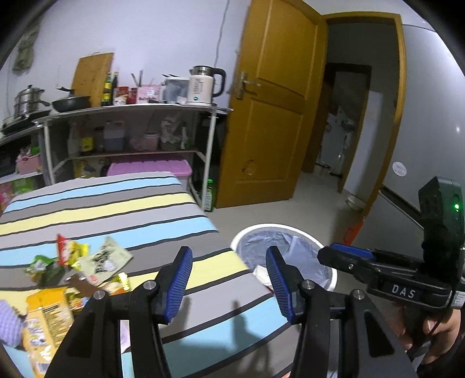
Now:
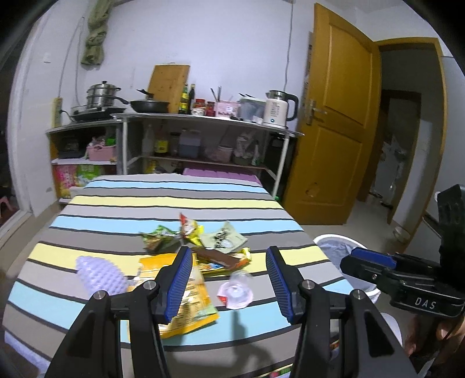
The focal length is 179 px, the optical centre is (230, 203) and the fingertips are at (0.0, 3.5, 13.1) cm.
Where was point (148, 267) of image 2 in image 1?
[33, 306]
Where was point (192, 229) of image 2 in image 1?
[69, 254]
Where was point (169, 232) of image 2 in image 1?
[44, 263]
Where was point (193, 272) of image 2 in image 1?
[64, 312]
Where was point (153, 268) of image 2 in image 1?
[37, 307]
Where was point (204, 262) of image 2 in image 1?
[79, 295]
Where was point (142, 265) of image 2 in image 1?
[28, 305]
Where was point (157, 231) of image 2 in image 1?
[31, 266]
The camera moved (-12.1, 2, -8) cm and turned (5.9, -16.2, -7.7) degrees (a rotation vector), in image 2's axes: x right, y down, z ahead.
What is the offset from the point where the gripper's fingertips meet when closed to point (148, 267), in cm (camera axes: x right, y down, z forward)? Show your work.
In image 1: (33, 306)
Lens distortion: too large to triangulate
Depth ~ 21.3 cm
Right of the camera ~ -11.0 cm
Down from the camera ~ 8.6 cm
From the fingertips = (right, down, depth) - fingertips = (-11.0, 8.6, 21.3) - (0.0, 3.5, 13.1) = (-11.0, 5.1, 8.2) cm
If I closed now, would that point be between the fingertips? no
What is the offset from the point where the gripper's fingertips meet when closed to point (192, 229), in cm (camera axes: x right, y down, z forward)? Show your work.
In image 1: (69, 254)
Lens distortion: too large to triangulate
Depth ~ 30.4 cm
Right of the camera ~ -6.7 cm
Down from the camera ~ 4.6 cm
From the fingertips = (right, down, depth) - fingertips = (-6.7, 4.6, 30.4) - (0.0, 3.5, 13.1) = (-6.7, 1.1, 17.3) cm
If I closed now, would that point be between the fingertips? no
